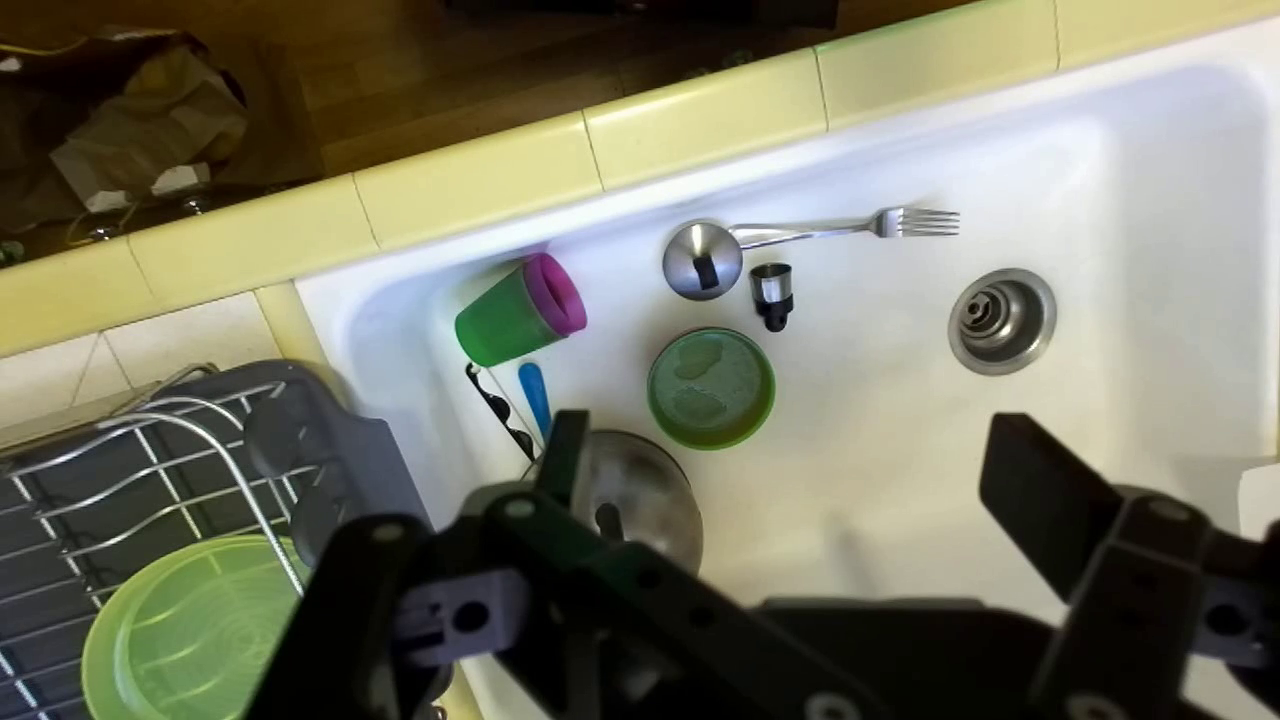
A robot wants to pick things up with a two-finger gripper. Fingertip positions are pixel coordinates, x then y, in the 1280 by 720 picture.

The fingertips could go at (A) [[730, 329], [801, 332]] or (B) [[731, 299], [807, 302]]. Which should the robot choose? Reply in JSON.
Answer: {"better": "B", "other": "slips"}

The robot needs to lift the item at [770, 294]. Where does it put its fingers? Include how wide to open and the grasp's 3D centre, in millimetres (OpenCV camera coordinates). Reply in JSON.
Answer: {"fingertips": [[740, 299], [798, 294]], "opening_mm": 55, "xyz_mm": [117, -61, 687]}

